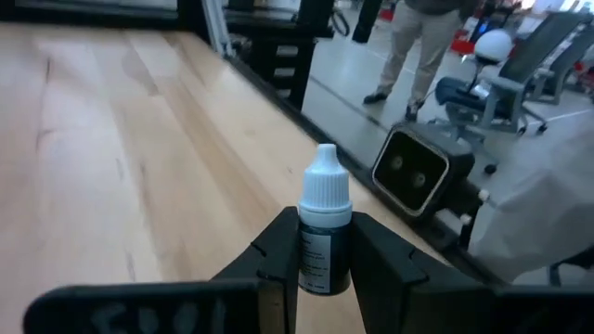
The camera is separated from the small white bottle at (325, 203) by 9 centimetres.
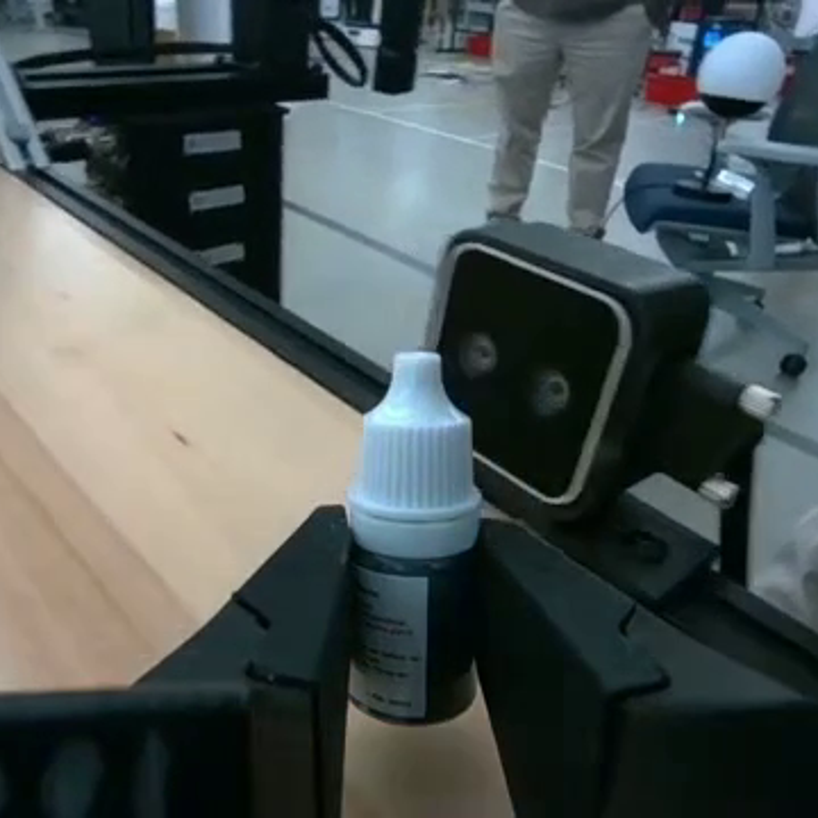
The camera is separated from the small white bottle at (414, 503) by 9 centimetres.
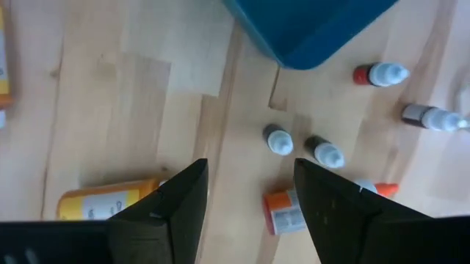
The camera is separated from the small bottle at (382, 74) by 17 centimetres.
